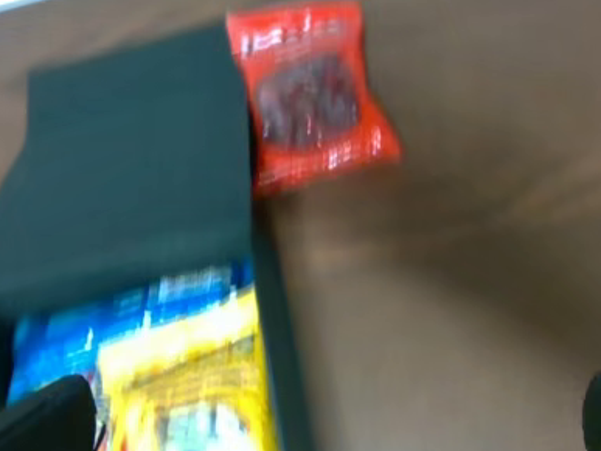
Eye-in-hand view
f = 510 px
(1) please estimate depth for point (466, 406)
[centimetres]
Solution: 31.7 centimetres
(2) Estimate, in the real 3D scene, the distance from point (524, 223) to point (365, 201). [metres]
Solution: 0.116 metres
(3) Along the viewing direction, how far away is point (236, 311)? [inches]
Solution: 12.4 inches
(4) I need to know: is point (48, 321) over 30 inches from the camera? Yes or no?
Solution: no
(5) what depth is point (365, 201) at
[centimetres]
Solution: 38.0 centimetres
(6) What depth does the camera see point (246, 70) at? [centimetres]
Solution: 41.7 centimetres
